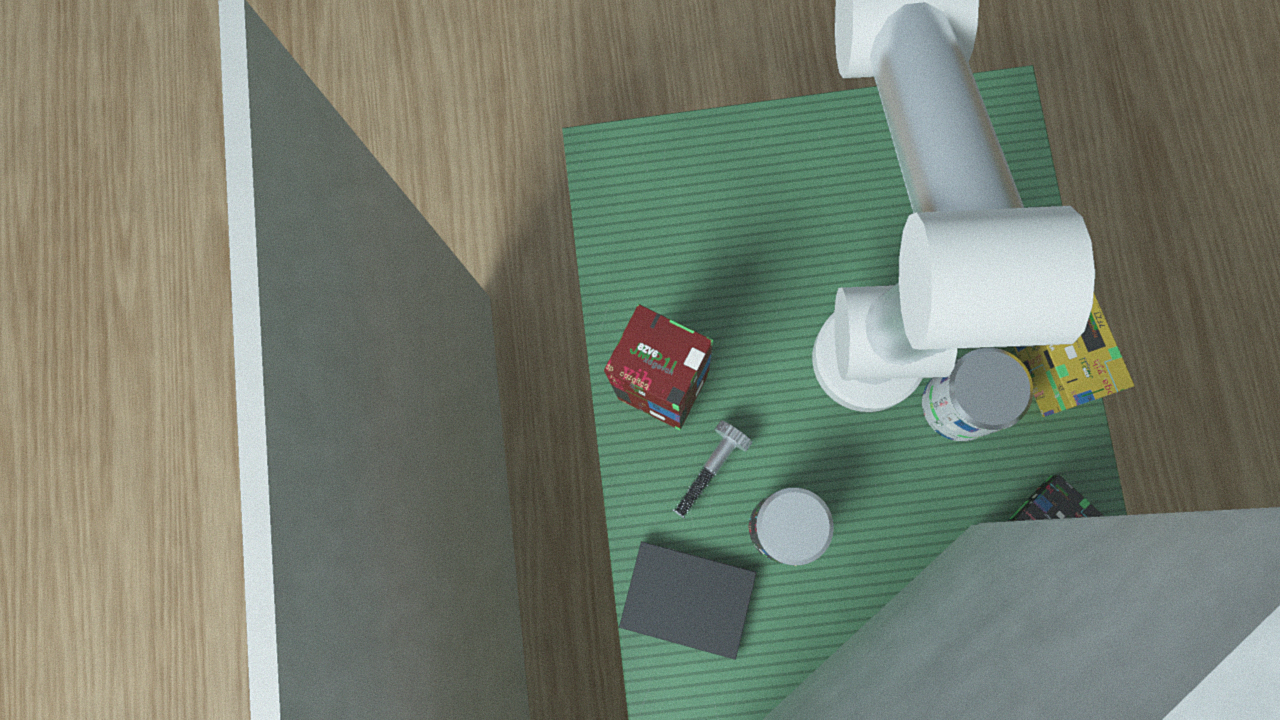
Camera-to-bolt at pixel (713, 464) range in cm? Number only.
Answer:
95.3
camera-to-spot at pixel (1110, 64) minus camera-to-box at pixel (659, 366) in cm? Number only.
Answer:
92.9
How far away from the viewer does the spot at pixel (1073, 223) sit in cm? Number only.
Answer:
55.5
